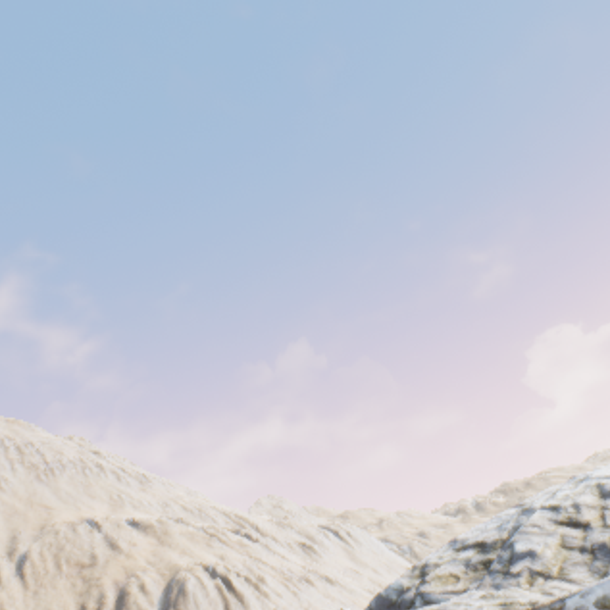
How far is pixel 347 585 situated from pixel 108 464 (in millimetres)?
38031

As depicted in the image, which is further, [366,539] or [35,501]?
[366,539]

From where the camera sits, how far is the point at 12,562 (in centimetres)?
5361

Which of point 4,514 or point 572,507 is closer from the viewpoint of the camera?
point 572,507

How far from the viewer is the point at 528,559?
16.7m

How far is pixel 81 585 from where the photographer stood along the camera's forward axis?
49015 millimetres

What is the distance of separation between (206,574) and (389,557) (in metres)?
39.8

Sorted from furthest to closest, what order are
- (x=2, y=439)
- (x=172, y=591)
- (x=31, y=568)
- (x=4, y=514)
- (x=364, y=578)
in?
(x=2, y=439), (x=364, y=578), (x=4, y=514), (x=31, y=568), (x=172, y=591)

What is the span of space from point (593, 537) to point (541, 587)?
305cm

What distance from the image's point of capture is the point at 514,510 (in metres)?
23.1

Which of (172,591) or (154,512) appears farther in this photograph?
(154,512)

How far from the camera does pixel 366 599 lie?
53.6 m

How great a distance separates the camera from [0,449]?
7637cm

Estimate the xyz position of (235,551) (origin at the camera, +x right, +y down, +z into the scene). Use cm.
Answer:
(-533, 2033, 5584)

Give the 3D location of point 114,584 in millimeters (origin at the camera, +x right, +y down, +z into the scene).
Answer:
(-13033, 19353, 48120)

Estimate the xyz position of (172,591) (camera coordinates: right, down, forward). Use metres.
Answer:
(-8.39, 18.67, 44.79)

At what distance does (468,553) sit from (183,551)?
1492 inches

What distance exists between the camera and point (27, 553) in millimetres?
53849

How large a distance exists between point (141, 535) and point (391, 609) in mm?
42882

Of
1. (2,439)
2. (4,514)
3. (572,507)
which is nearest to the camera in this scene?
(572,507)

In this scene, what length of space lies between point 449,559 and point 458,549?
81cm

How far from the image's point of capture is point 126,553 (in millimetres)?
53355

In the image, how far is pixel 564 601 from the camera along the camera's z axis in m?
9.55
